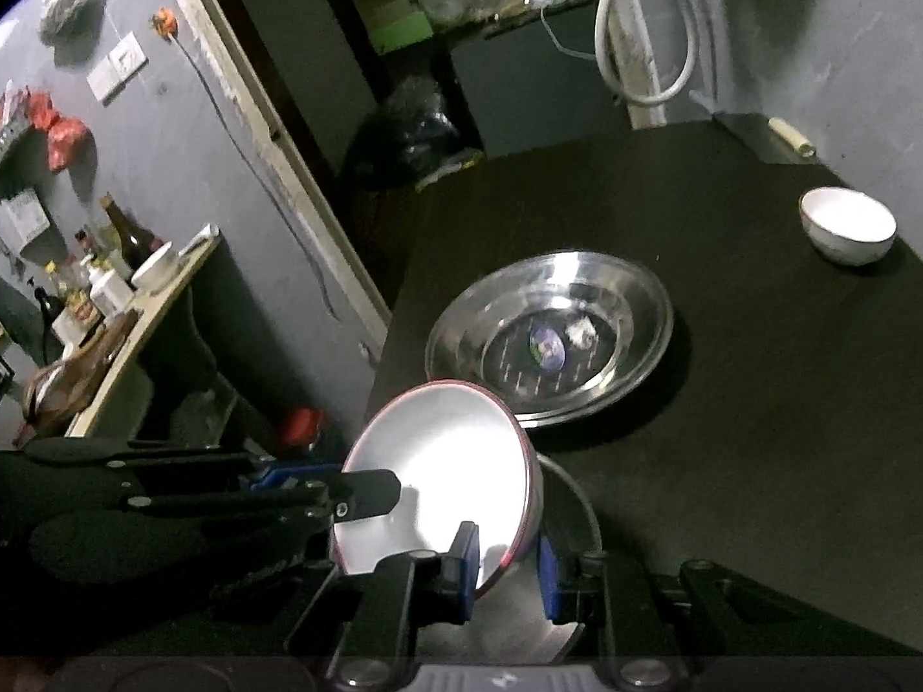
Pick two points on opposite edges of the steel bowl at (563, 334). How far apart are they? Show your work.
True span ~ 16.4 cm
Opposite edges: (427, 374), (670, 305)
Apparent span = sqrt((670 - 427)**2 + (374 - 305)**2) = 253 px
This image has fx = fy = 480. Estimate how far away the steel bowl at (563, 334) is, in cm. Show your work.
Distance = focal length * true span / apparent span = 480 * 16.4 / 253 = 31.1 cm
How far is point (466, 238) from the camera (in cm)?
48.4
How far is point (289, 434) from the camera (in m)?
1.259
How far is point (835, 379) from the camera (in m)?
0.248
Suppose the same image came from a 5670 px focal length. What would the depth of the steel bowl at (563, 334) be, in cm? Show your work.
Distance = focal length * true span / apparent span = 5670 * 16.4 / 253 = 367.5 cm
